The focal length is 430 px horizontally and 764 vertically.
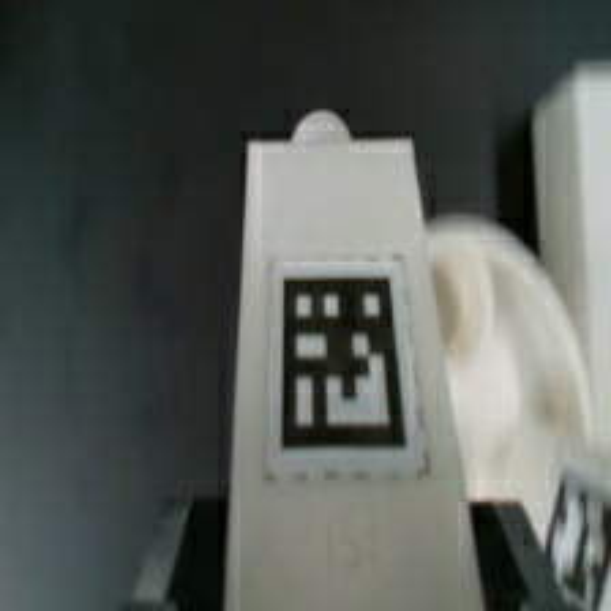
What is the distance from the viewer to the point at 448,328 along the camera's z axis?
18.5cm

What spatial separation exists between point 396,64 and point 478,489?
10.9cm

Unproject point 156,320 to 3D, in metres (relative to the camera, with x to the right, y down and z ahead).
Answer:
(-0.064, 0.005, 0.181)

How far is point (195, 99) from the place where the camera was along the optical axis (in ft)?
0.613

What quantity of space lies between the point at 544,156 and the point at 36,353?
21.9 centimetres

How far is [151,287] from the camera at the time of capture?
18.1 cm

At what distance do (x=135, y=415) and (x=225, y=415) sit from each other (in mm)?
37

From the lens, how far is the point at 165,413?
0.587 feet

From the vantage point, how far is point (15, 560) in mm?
173

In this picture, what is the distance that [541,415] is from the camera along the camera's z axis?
0.180 metres

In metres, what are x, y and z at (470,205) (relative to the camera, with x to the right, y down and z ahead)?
(0.071, -0.024, 0.192)

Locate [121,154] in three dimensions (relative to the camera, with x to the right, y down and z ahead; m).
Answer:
(-0.080, -0.035, 0.183)

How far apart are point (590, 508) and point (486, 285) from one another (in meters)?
0.058

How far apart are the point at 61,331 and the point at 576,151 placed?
8.25 inches

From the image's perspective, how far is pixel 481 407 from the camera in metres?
0.181

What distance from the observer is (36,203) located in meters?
0.180

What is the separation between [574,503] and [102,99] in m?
0.195

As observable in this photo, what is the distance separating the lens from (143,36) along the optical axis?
187 millimetres
